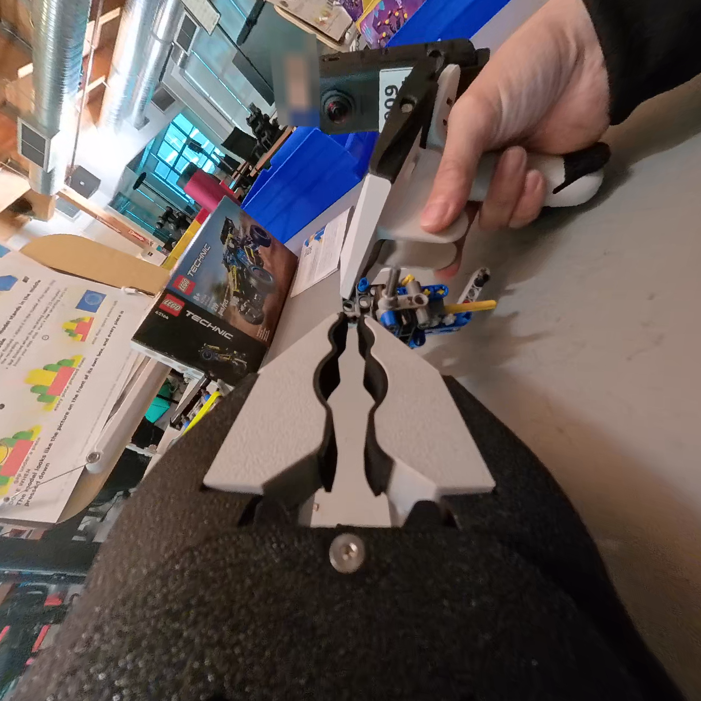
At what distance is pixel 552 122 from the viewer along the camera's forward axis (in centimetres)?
16.0

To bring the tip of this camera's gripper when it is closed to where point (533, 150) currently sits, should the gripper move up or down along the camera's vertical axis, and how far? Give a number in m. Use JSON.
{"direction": "up", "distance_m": 0.105}

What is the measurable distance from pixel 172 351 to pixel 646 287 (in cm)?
38.1

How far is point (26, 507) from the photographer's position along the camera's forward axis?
0.297 metres

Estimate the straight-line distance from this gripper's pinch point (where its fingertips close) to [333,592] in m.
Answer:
0.119

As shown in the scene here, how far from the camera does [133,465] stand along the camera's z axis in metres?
1.588

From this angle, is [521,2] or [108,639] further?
[521,2]

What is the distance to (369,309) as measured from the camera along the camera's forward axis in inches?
6.11

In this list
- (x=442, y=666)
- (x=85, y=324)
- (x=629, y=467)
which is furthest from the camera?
(x=85, y=324)

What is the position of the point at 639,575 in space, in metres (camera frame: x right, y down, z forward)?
(0.097, 0.076, 0.098)

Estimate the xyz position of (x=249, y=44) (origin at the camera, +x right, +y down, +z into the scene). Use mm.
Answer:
(-1532, -4630, 4448)

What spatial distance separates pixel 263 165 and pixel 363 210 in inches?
141.89

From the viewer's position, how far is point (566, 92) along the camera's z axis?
0.152 meters

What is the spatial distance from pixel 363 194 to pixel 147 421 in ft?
5.821

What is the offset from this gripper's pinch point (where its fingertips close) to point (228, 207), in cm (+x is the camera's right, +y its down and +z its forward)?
(-17.8, -19.3, 27.5)

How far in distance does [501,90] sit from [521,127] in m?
0.022

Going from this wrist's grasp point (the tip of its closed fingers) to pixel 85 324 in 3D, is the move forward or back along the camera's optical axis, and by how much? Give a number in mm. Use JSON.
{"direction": "forward", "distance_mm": 229}

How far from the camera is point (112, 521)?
2.311 m

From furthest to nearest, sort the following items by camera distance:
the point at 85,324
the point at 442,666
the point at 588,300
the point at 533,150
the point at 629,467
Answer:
the point at 85,324 → the point at 533,150 → the point at 588,300 → the point at 629,467 → the point at 442,666

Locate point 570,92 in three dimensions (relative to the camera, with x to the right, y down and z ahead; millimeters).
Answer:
(113, -132, 151)

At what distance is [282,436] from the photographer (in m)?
0.075

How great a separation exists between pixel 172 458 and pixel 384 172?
156mm

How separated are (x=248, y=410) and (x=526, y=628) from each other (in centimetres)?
7.2

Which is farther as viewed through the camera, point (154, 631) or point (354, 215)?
point (354, 215)

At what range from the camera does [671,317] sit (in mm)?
126

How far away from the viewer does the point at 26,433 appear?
0.320 meters
